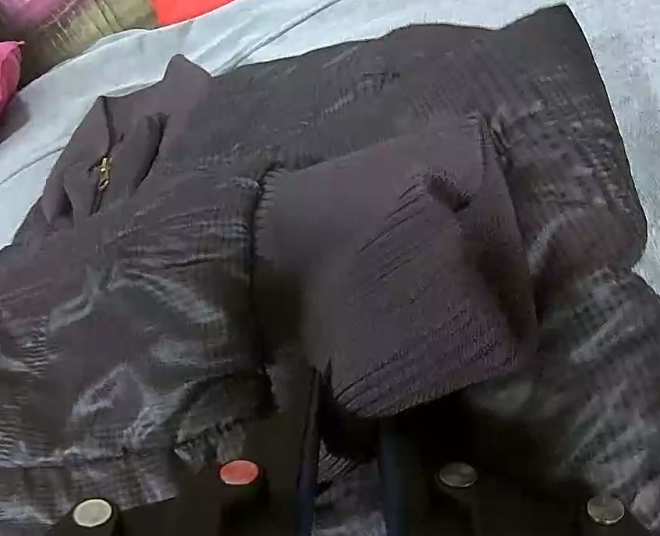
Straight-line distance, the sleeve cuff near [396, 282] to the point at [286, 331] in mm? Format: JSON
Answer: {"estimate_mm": 39}
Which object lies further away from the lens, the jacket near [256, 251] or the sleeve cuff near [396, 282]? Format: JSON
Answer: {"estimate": "jacket"}
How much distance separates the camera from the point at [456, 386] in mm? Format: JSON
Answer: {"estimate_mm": 106}
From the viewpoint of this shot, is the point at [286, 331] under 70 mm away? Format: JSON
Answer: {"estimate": false}
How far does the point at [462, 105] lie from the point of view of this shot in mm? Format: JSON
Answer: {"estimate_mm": 155}
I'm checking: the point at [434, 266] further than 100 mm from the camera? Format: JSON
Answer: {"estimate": true}
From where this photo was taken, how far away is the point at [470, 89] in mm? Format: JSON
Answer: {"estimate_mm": 155}
